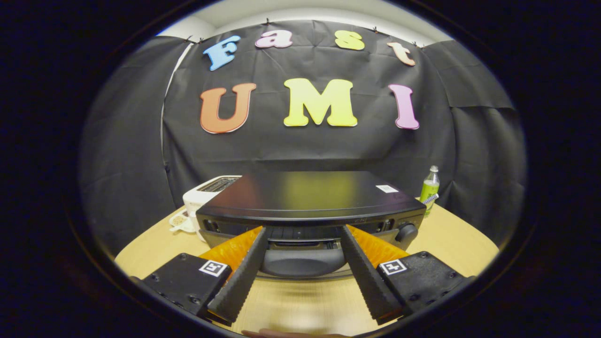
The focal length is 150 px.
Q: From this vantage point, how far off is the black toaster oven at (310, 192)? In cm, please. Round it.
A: About 25 cm.
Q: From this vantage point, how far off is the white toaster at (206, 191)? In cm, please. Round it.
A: About 30 cm.
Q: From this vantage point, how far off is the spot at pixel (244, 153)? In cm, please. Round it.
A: About 67 cm.
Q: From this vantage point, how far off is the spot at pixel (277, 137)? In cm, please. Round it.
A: About 68 cm.
